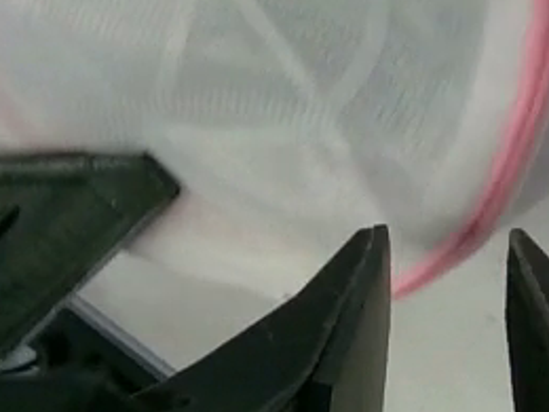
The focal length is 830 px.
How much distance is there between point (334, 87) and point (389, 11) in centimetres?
2.1

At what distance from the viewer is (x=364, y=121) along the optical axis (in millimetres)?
157

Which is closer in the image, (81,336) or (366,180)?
(366,180)

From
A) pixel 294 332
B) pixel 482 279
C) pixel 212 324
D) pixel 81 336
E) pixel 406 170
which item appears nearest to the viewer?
pixel 294 332

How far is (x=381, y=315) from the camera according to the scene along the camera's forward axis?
5.01 inches

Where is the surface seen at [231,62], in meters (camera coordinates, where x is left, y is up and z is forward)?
(0.008, 0.028, 0.167)

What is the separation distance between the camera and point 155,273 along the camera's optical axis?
50.7 cm

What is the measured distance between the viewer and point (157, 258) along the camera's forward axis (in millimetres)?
212

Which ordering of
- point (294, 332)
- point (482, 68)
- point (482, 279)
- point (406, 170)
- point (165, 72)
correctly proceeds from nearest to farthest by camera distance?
point (294, 332) → point (482, 68) → point (406, 170) → point (165, 72) → point (482, 279)

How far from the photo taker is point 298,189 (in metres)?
0.175

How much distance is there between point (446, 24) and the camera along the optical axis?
0.444 feet

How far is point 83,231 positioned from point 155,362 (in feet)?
1.114

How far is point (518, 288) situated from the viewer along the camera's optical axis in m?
0.112

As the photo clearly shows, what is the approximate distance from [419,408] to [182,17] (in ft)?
0.732

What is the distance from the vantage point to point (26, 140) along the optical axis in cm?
20.8

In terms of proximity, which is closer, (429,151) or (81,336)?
(429,151)

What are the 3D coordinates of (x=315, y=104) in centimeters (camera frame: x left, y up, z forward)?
(-0.8, 2.0, 16.1)

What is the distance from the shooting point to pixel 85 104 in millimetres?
196

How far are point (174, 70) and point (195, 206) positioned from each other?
3.5 centimetres

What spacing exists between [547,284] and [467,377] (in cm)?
21.2

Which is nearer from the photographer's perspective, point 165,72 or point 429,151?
point 429,151

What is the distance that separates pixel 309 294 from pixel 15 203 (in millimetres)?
114

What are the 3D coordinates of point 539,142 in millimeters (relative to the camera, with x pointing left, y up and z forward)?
(-47, 11, 143)
